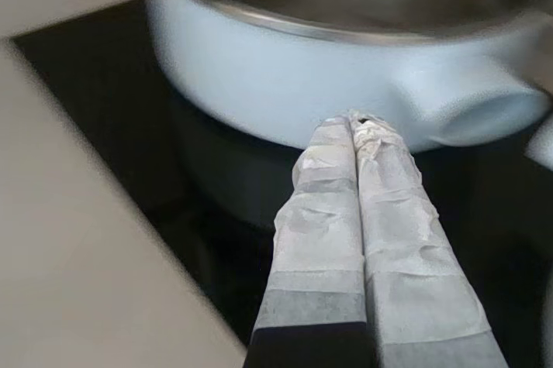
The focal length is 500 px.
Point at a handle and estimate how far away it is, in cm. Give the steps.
Location: (474, 104)
Edges: (466, 61), (480, 143)
Apparent span = sqrt((480 - 466)^2 + (143 - 61)^2) = 83 px
Physical span ≈ 5.2 cm
Depth = focal length * physical span / apparent span = 500 * 5.2 / 83 = 31.3 cm
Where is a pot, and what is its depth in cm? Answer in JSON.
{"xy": [405, 2], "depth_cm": 51.4}
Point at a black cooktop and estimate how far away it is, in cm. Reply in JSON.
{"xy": [202, 174], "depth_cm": 36.1}
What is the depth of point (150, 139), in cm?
38.2
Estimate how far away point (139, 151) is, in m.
0.373
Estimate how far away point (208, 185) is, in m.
0.354
